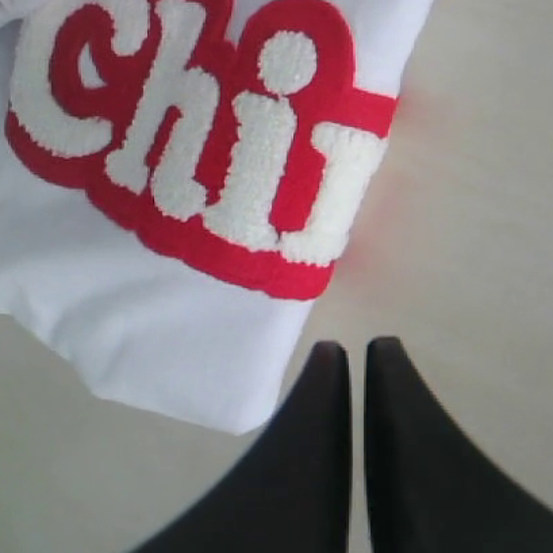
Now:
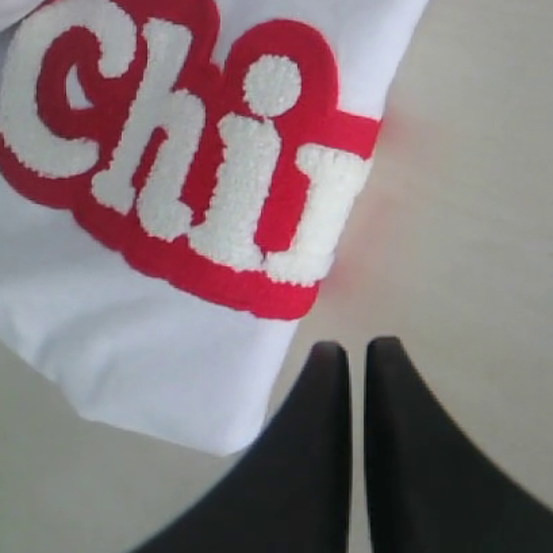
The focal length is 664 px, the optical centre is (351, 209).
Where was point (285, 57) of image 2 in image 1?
[301, 33]
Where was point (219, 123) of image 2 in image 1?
[234, 101]
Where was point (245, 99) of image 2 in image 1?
[260, 76]
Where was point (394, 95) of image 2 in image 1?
[411, 72]
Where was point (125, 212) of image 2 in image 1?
[138, 192]
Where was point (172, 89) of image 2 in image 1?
[186, 67]
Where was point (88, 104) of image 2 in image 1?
[101, 83]
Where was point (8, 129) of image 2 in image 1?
[21, 108]
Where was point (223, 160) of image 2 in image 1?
[238, 138]
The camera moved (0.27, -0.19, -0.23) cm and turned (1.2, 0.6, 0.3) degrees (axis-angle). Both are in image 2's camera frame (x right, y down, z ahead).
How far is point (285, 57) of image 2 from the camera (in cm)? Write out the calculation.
Same point in image 1: (301, 33)
Lens distortion: small
Without the rotation = (301, 33) rotated by (-1.2, -0.6, -0.3) degrees = (293, 48)
Parallax in y = 48 - 57 = -9 px, too small to triangulate
Estimated depth ≈ 20.8 cm
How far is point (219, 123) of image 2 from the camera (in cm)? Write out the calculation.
Same point in image 1: (234, 101)
Lens distortion: small
Without the rotation = (234, 101) rotated by (-1.2, -0.6, -0.3) degrees = (227, 116)
Parallax in x = 227 - 219 = 8 px, too small to triangulate
Estimated depth ≈ 21.9 cm
